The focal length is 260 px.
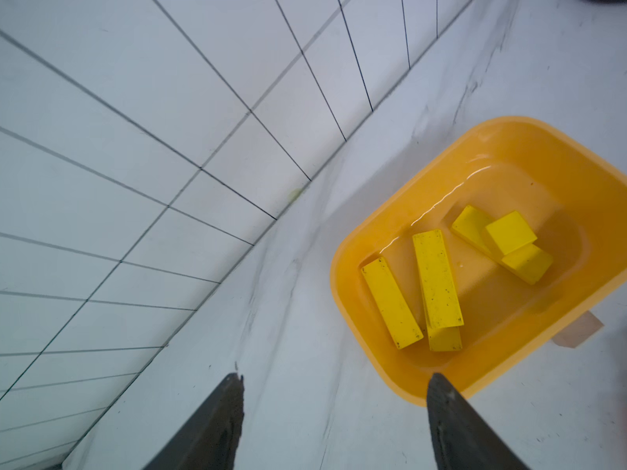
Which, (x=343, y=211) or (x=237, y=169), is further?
(x=343, y=211)

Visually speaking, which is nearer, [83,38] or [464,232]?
[83,38]

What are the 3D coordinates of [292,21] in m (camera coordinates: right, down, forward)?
(-0.020, -0.192, 0.255)

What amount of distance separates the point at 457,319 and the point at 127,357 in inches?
17.73

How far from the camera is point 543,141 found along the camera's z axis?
0.23 metres

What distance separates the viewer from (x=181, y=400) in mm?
371

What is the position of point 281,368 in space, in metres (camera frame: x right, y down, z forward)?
(-0.037, 0.154, 0.326)

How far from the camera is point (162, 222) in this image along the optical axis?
0.30 m

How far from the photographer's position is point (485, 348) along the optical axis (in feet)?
0.76

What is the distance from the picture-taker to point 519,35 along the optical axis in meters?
0.32

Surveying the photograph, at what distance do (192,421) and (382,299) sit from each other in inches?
9.23

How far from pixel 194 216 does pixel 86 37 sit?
0.574ft

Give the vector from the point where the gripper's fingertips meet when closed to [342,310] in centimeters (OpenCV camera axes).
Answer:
(2.3, 1.6, 15.3)

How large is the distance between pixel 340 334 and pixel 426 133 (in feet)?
0.85

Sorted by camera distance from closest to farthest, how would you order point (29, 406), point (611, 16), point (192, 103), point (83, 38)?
point (83, 38), point (192, 103), point (611, 16), point (29, 406)

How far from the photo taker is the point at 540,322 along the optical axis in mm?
200

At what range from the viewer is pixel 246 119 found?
28.9cm

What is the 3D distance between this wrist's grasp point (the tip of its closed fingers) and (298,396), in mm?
250

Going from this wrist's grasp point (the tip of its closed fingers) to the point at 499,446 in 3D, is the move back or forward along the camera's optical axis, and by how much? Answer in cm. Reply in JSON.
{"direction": "back", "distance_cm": 3.4}

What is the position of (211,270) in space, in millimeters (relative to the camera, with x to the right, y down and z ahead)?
(-148, 49, 397)

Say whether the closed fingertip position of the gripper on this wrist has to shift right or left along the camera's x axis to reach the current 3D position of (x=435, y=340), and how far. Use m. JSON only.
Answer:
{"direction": "right", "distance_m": 0.114}

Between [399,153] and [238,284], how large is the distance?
0.914 ft

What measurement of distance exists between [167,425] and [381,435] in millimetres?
293

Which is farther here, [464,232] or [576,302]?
[464,232]

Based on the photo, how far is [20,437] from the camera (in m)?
0.38

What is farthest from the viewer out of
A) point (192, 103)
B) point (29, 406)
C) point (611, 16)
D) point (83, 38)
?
point (29, 406)

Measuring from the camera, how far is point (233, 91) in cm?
26.3
